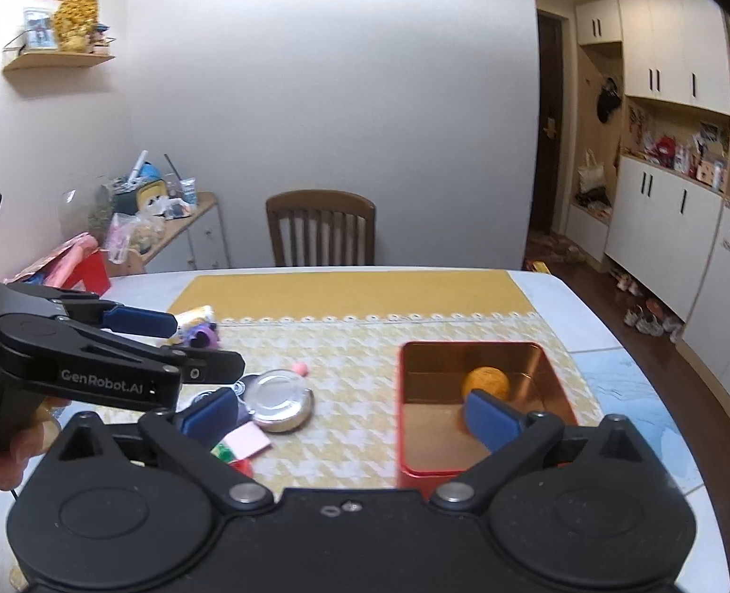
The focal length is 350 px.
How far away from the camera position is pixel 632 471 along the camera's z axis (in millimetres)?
51

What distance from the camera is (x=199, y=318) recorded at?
1.674 feet

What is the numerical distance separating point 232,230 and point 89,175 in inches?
25.49

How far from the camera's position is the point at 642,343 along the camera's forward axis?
1599 mm

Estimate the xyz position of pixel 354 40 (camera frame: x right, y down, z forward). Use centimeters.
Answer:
(-3.0, -93.1, 102.9)

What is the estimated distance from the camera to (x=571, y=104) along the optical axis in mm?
2334

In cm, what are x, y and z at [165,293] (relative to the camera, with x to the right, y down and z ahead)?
(-42.8, -1.0, 67.1)

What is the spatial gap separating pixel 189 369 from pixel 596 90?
11.477 ft

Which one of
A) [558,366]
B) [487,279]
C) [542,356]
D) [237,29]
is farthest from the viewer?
[237,29]

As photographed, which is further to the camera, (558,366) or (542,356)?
(558,366)

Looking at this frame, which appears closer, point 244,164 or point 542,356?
point 542,356

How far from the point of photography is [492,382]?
0.353 meters

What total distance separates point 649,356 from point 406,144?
1.745 m

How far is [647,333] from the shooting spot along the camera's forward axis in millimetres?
1667

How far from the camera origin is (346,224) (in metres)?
1.273

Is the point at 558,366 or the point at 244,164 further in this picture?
the point at 244,164

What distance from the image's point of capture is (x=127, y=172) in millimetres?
1097

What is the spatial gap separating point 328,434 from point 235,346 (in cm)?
22.4

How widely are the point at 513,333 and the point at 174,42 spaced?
150.2 centimetres

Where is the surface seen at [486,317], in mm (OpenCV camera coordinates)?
(205, 33, 568)

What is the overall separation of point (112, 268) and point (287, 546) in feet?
3.111

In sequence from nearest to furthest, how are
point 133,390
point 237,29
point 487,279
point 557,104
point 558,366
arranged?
point 133,390, point 558,366, point 487,279, point 237,29, point 557,104

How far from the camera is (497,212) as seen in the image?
4.493 ft
